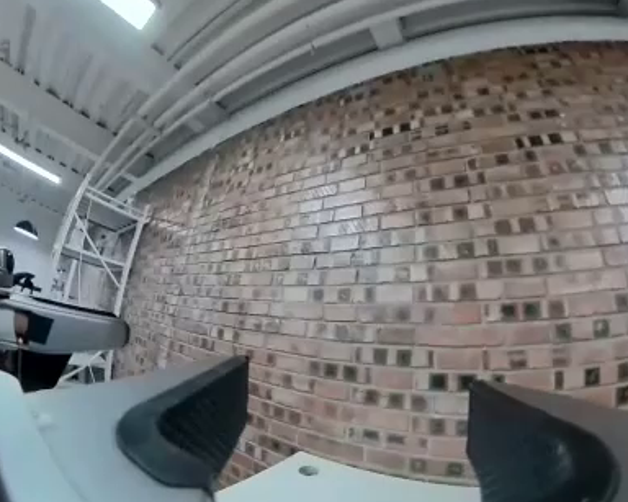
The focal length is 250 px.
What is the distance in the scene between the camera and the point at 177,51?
1469 mm

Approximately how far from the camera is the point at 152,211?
1.99 metres

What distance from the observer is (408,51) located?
3.222ft

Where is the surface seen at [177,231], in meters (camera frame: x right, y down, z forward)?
(-0.907, -0.124, 1.561)

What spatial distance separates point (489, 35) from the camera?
743 mm

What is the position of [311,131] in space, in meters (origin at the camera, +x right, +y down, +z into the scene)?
(-0.024, -0.587, 1.142)

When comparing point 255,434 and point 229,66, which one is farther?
point 229,66

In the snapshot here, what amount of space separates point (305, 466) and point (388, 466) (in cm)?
23.1

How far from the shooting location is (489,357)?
491 millimetres

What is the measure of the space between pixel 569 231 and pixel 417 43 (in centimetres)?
117.9

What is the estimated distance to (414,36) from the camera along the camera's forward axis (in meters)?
1.01

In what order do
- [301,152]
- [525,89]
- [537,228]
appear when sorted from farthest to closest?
[301,152], [525,89], [537,228]

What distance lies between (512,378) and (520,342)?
9.3 cm

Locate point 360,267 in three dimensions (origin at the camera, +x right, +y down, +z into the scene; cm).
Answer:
(14.8, 5.3, 77.3)

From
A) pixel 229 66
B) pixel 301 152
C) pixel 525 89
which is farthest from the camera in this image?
pixel 229 66

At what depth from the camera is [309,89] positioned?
1.29m

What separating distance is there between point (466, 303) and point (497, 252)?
166 millimetres

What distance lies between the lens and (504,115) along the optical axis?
634 mm

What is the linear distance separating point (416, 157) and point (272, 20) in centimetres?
139.1

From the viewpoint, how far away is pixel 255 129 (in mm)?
1450

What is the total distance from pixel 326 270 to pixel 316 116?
82.1 cm

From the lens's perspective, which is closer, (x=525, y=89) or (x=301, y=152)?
(x=525, y=89)

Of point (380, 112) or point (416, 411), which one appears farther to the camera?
point (380, 112)
